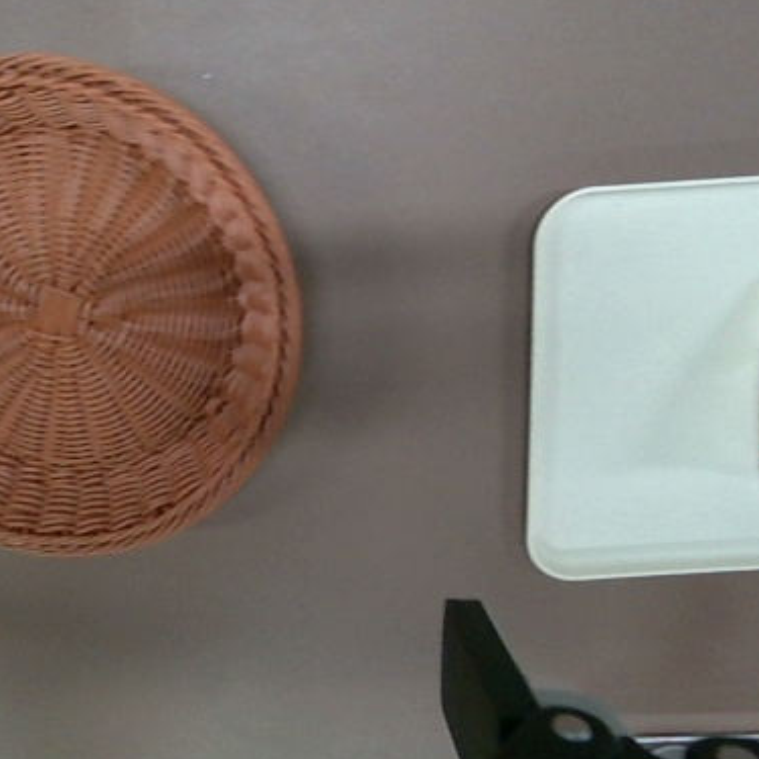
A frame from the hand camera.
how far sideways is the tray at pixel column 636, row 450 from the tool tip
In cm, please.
right: 25.2
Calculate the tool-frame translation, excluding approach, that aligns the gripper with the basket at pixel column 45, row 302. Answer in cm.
left: 12.7 and up: 3.3
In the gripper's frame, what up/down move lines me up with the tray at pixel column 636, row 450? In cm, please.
down: 6.6
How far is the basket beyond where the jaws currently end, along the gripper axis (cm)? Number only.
32.6
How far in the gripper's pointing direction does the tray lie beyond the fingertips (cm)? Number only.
34.5
